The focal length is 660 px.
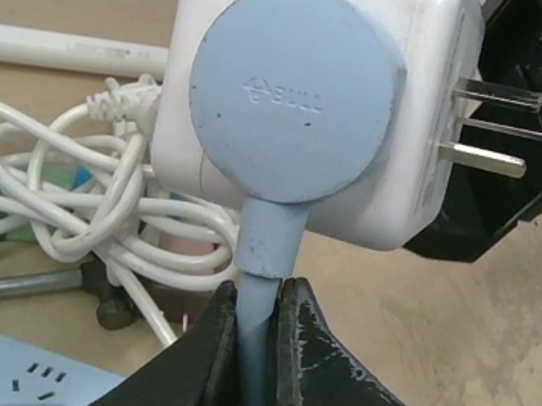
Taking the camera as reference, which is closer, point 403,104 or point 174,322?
point 403,104

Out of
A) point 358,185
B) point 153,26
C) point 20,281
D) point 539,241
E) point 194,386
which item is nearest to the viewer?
point 194,386

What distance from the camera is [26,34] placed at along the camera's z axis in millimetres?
457

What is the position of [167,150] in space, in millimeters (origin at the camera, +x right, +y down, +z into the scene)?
(-19, -10, 125)

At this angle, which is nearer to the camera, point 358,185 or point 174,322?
point 358,185

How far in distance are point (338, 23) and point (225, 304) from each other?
0.060 metres

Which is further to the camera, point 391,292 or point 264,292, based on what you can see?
point 391,292

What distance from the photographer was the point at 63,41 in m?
0.463

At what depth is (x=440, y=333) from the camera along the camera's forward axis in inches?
16.46

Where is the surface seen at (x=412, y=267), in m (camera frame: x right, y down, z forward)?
(0.099, 0.045, 0.452)

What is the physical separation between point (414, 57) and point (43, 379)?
243 millimetres

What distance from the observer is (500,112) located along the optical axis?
0.741 ft

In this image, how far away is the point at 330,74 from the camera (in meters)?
0.104

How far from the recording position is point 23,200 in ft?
1.034

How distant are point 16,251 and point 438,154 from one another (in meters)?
0.303

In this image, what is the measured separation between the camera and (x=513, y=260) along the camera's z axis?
19.24 inches

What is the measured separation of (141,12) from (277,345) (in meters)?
0.505

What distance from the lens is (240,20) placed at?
106 millimetres

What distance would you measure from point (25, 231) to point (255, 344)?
278mm

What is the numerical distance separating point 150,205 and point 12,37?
0.684 ft

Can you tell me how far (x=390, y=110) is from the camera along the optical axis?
4.09 inches

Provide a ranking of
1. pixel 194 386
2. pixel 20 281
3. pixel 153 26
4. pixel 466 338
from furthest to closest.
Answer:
pixel 153 26 > pixel 466 338 > pixel 20 281 > pixel 194 386

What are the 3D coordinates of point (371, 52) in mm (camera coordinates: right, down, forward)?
(16, -24, 103)
